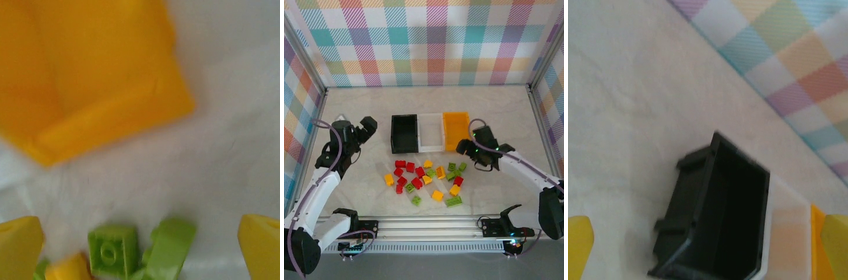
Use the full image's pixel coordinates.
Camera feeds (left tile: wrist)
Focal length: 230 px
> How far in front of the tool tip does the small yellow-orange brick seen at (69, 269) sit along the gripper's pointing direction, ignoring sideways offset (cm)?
5.0 cm
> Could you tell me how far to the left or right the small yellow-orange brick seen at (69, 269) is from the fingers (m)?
Left 0.056 m
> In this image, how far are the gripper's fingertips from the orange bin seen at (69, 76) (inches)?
5.8 in
